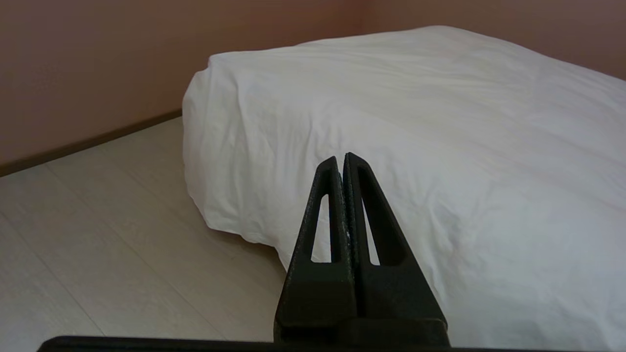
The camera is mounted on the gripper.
Could you figure out which of the floor at column 98, row 234 and the duvet at column 440, row 147 is farther away?
A) the floor
B) the duvet
=> A
By what amount is the spot at pixel column 508, row 33 deeper than the spot at pixel column 534, row 78?
A) 1.64 meters
B) 1.08 meters
=> B
Which is nearer to the camera, would you say: the spot at pixel column 182, row 328 or the spot at pixel column 570, row 53?
A) the spot at pixel column 570, row 53
B) the spot at pixel column 182, row 328
=> B
As seen in the photo, which lies farther from the camera: the spot at pixel column 83, row 154 or the spot at pixel column 195, row 239?
A) the spot at pixel column 195, row 239
B) the spot at pixel column 83, row 154
=> B
depth from camera for the spot at pixel column 119, row 72
A) 0.67 meters
B) 1.35 meters
C) 0.95 meters
=> B
What is the true 3D distance from the duvet at column 440, row 147 to the floor at column 98, row 234?
A) 1.10 meters
B) 2.14 meters
=> A
If I drew a straight line from the spot at pixel column 570, row 53 to the spot at pixel column 195, row 239, how long would it be?
A) 5.13 meters
B) 2.68 meters
=> B
